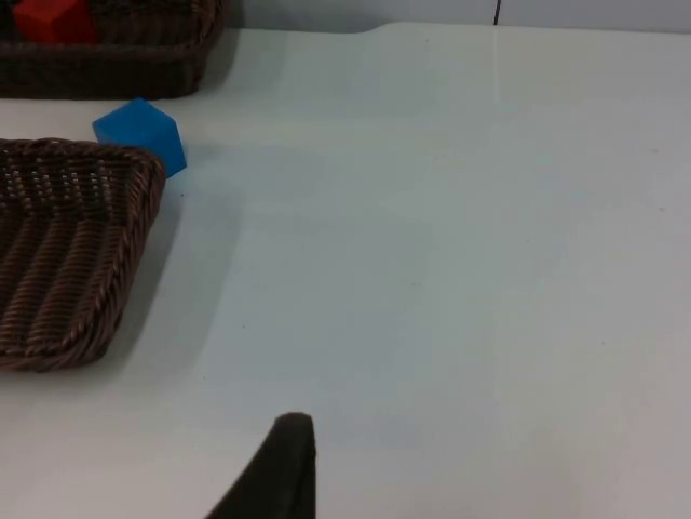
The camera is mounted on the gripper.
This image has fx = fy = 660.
Operator: Which sits closer to the camera, the blue cube at (139, 133) or the spot at pixel (68, 311), in this frame?
Robot: spot at pixel (68, 311)
Operator: How far is the spot at pixel (474, 50) from me, looking through this camera (millimeters)? Just the number.
Robot: 694
Operator: Find the distance between the blue cube at (139, 133) and the spot at pixel (474, 50). Use millimeters. Just the number.
Robot: 362
Operator: If you measured straight from the spot at pixel (590, 80) to the spot at pixel (68, 311) with a ruler, what would you get (millimeters)? Just the number.
Robot: 524
Operator: Length of the straight line joining the spot at pixel (234, 265) and the spot at pixel (608, 22) (millimeters)? Just the number.
Robot: 495
Operator: what is distance of the spot at pixel (608, 22) to the camera
Use millimeters. Just the number.
Robot: 711
Operator: Please determine how far apart the spot at pixel (549, 306) and the spot at pixel (183, 222) are. Use millimeters. Just the number.
Robot: 295
Operator: Find the depth of the spot at pixel (590, 80). Use millimeters. Just the number.
Robot: 656
